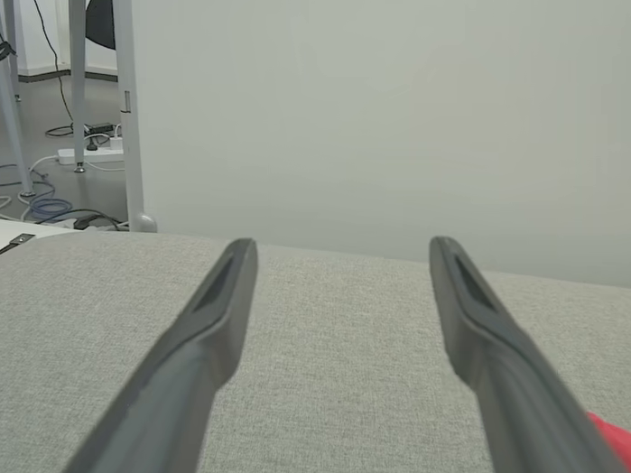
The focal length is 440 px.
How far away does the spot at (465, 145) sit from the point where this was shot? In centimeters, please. 65.0 cm
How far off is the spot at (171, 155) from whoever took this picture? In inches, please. 28.8 in
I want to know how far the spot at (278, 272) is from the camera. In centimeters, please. 44.8 cm
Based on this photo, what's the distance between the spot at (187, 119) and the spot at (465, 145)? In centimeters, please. 43.1 cm
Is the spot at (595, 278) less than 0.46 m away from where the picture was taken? No
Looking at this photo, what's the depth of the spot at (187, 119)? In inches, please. 27.4 in
